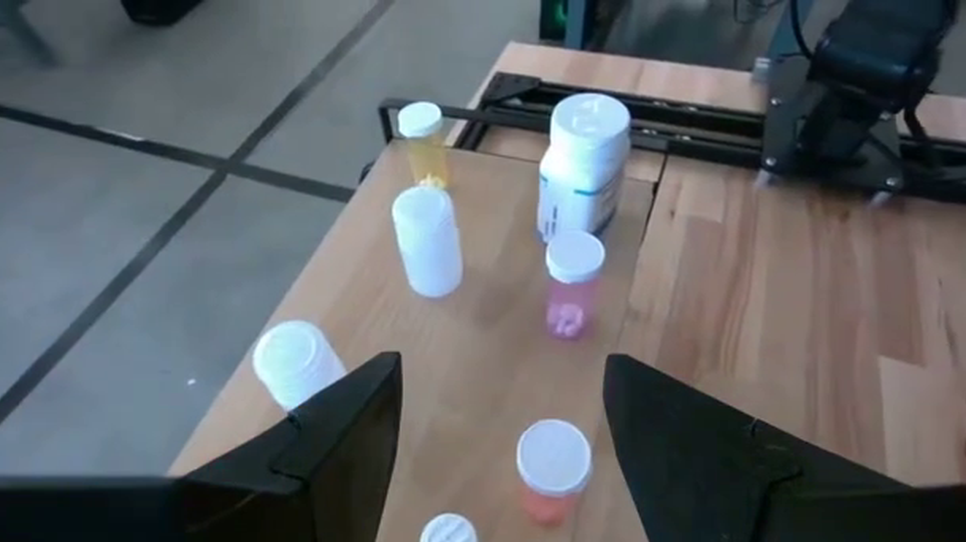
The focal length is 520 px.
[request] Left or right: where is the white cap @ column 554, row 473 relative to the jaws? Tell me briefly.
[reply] Right.
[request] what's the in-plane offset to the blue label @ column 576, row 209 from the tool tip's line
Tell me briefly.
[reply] Slide 0.049 meters right and 0.001 meters up.
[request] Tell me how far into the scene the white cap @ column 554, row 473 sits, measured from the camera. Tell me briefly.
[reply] It's about 0.180 meters away.
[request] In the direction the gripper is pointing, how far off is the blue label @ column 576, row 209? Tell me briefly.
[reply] 0.183 meters or so.
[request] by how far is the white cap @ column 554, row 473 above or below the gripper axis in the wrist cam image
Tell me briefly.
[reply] Roughly 0.067 meters down.
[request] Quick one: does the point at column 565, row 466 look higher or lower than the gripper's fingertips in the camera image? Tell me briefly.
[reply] The point at column 565, row 466 is lower in the camera image.
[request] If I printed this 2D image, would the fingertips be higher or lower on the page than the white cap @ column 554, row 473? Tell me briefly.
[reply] The fingertips are higher in the 2D image.
